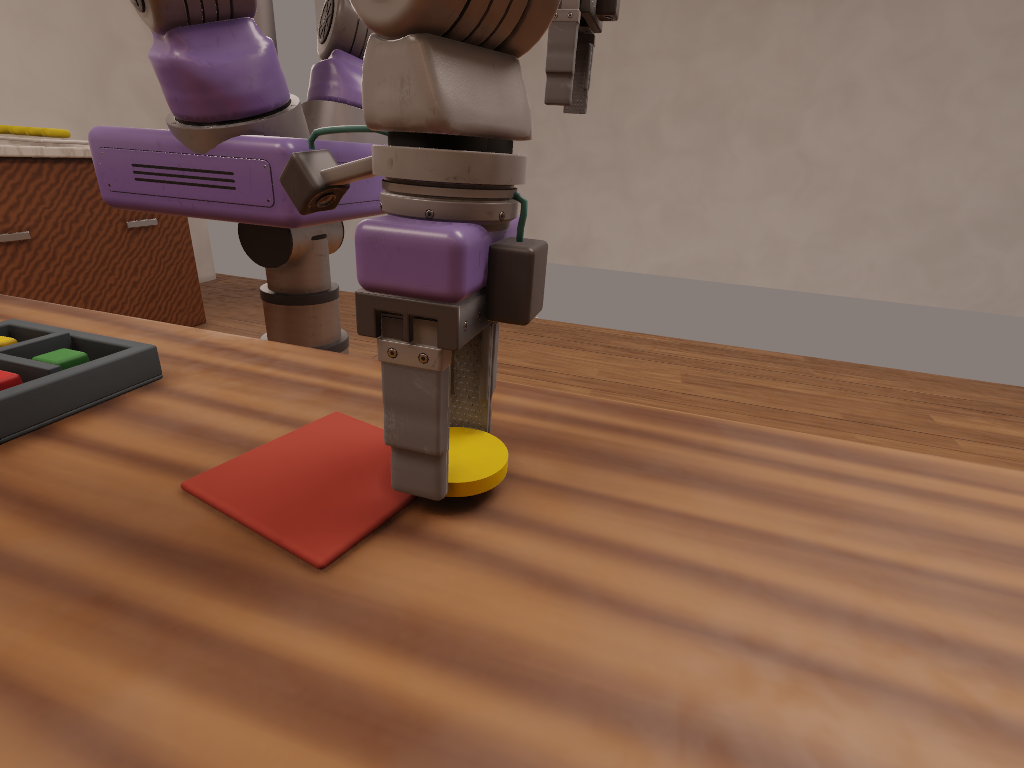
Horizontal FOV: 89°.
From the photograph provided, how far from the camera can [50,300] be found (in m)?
2.179

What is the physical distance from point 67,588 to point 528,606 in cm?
19.3

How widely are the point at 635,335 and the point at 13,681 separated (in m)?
3.233

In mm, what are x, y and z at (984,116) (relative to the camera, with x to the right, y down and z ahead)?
(3586, -2030, 3967)

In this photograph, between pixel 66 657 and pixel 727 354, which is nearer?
pixel 66 657

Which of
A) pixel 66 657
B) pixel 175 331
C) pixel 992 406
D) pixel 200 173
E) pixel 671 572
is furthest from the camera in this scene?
pixel 992 406

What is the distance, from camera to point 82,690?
7.06 inches

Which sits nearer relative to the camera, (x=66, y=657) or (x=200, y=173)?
(x=66, y=657)

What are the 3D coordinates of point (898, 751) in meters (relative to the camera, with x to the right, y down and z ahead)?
(0.131, 0.124, 0.177)

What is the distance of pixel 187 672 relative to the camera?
0.188 metres

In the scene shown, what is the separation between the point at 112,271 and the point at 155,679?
287.4 centimetres

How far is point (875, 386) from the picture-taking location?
269.5cm

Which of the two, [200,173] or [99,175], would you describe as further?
[99,175]

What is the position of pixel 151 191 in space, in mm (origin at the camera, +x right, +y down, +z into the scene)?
(-444, -237, 644)

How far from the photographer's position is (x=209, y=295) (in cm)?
349.1

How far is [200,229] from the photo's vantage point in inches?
145.63

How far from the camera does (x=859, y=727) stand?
7.24 inches

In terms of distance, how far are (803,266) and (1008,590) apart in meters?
5.159

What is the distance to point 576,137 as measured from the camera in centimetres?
481.9

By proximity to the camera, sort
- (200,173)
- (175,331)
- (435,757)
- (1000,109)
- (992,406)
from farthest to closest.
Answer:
(1000,109)
(992,406)
(200,173)
(175,331)
(435,757)

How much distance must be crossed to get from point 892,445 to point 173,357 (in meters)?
2.479

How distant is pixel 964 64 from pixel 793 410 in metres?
3.604

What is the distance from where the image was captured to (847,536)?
0.923 ft
